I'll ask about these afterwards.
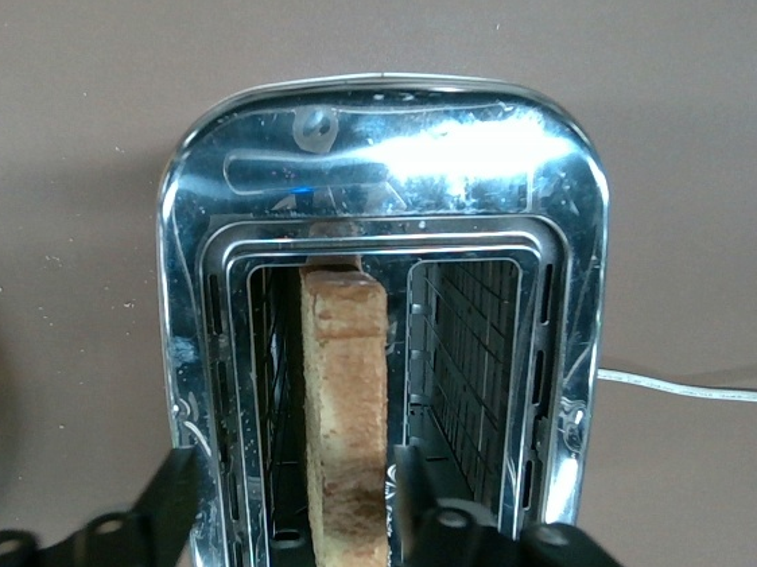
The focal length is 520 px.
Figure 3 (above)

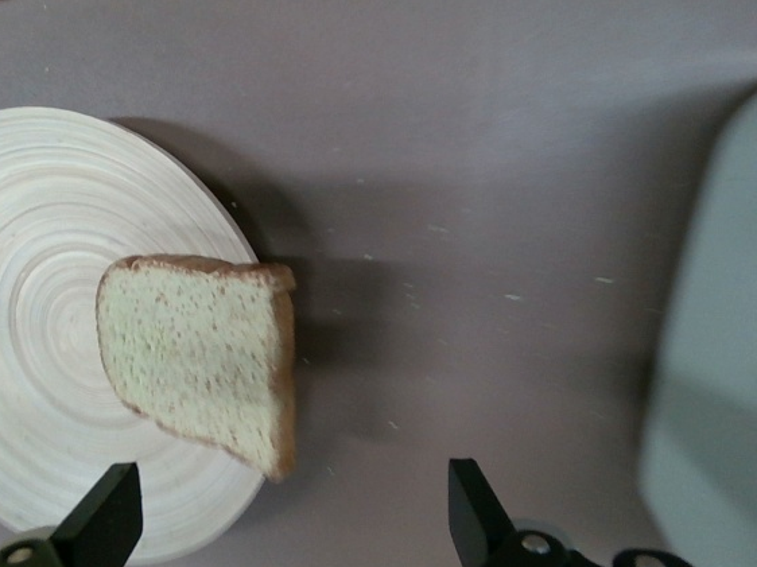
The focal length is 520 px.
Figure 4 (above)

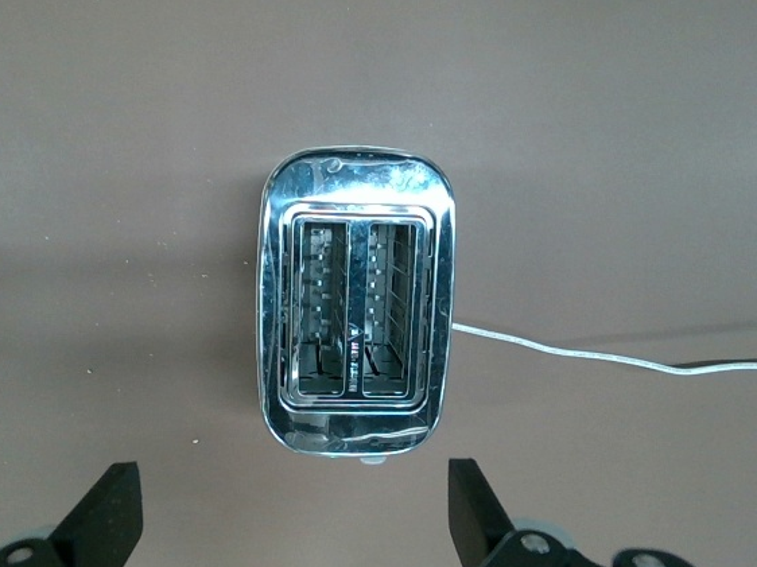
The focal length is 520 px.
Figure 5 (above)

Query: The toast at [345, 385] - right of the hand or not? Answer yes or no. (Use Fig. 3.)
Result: Yes
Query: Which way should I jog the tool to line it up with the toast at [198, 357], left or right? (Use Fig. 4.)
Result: Left
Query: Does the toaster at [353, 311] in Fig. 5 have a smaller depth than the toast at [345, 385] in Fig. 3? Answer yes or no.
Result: No
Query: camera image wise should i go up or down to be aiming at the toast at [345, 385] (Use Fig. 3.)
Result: Up
